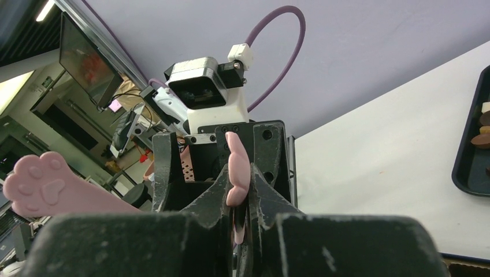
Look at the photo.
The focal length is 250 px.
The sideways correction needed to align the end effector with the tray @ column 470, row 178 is 36.9 cm to the right.
